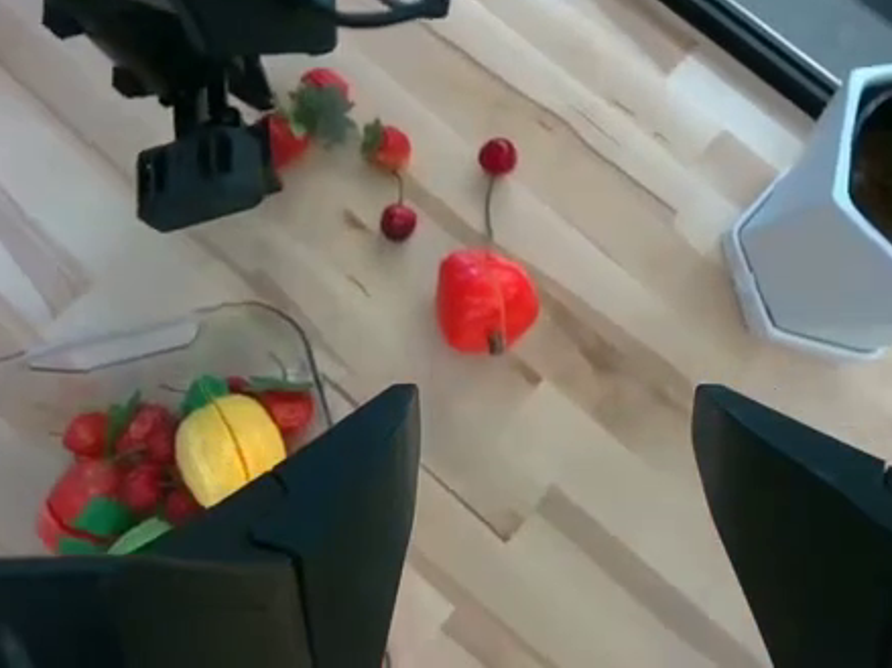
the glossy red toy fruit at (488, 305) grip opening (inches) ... 2.3
